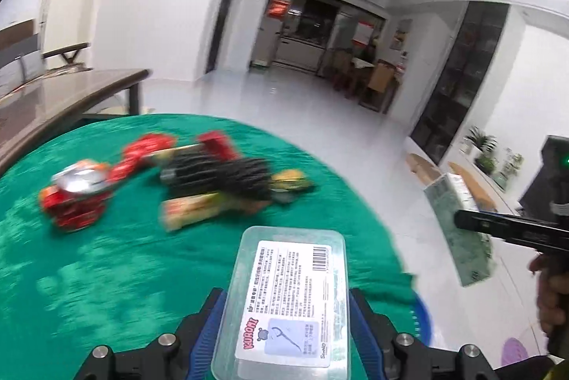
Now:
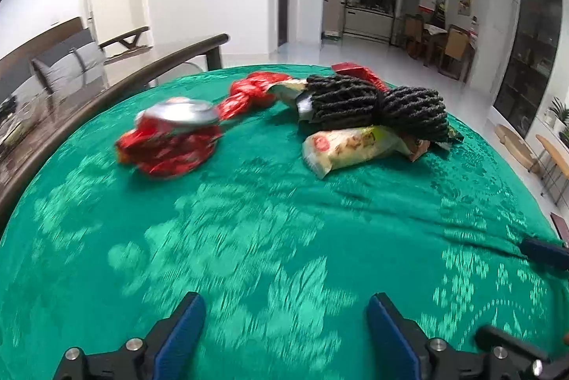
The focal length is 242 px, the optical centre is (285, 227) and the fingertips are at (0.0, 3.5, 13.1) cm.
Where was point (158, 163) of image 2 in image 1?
[68, 219]
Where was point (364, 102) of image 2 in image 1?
[207, 174]
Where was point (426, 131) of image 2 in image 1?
[257, 194]
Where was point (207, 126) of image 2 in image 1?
[99, 193]
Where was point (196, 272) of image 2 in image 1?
[88, 298]
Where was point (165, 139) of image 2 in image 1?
[71, 203]
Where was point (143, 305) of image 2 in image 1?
[59, 318]
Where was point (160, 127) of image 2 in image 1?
[66, 196]
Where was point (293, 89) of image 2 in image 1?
[166, 159]
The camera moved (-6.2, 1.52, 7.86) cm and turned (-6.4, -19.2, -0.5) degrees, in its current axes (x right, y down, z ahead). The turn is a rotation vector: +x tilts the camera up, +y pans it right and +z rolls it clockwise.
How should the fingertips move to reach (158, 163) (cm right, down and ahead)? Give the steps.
Same point in image 1: (68, 219)
Lens distortion: too large to triangulate
Depth ≈ 16.4 cm
Right of the camera ≈ -9.8 cm
Down from the camera ≈ -5.0 cm
Offset = (right, down, depth) - fingertips = (-9.8, -5.0, 16.4) - (0.0, 3.5, 13.1) = (-9.8, -8.5, 3.3) cm
If I closed now, would that point be between the fingertips? no
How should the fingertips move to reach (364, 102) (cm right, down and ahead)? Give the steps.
Same point in image 1: (207, 174)
Lens distortion: too large to triangulate
Depth ≈ 16.3 cm
Right of the camera ≈ 6.2 cm
Down from the camera ≈ -9.7 cm
Offset = (right, down, depth) - fingertips = (6.2, -9.7, 16.3) - (0.0, 3.5, 13.1) = (6.2, -13.2, 3.2) cm
If I closed now, would that point be between the fingertips? no
